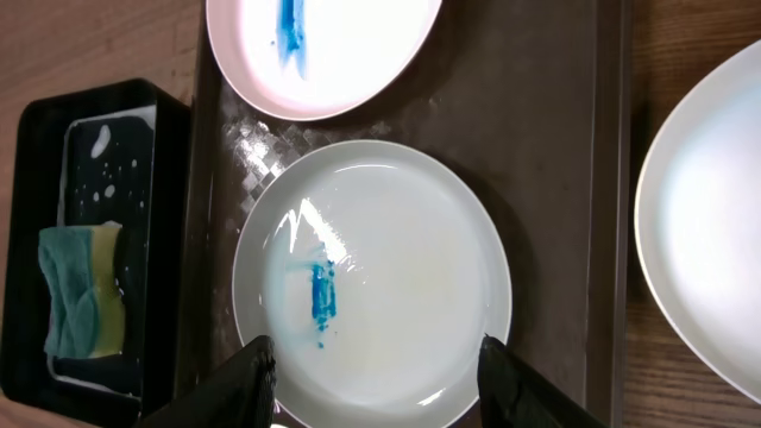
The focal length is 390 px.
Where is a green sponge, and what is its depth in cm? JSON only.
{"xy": [75, 250], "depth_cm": 33.2}
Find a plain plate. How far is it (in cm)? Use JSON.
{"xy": [371, 275], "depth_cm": 25.3}
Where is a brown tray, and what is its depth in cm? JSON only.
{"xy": [505, 101], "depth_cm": 23.2}
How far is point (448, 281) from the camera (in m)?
0.233
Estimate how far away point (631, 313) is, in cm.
20.0
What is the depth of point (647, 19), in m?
0.208
